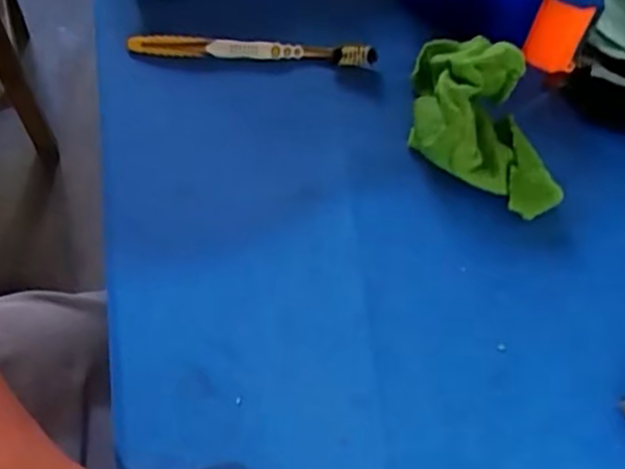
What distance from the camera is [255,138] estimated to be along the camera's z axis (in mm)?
461

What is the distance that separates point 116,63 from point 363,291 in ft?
0.84

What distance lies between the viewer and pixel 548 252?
437mm

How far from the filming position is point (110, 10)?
0.54m

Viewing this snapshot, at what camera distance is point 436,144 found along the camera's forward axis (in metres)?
0.45

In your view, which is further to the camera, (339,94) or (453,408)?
(339,94)

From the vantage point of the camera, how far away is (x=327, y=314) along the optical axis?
1.335ft

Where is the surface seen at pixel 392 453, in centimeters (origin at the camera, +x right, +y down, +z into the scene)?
(4.3, 12.0, 36.8)

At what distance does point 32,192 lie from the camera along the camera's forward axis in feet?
3.87

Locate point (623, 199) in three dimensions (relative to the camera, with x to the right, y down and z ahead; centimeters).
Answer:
(20.7, -2.3, 46.7)

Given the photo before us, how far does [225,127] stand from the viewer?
465 millimetres

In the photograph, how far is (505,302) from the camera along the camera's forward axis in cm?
41.8

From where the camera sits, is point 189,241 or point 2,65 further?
point 2,65

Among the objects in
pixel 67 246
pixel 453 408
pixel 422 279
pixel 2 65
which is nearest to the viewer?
pixel 453 408

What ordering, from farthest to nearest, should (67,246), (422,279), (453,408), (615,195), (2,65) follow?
(67,246) → (2,65) → (615,195) → (422,279) → (453,408)

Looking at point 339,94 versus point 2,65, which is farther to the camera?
point 2,65

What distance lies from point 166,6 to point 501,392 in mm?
393

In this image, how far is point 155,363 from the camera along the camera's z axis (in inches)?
14.98

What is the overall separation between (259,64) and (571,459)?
13.40 inches

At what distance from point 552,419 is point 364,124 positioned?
22.7 cm

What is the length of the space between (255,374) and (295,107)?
19.6 cm

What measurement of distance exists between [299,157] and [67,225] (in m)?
0.85

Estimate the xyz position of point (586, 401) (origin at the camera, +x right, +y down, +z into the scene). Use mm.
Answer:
(154, 94, 387)
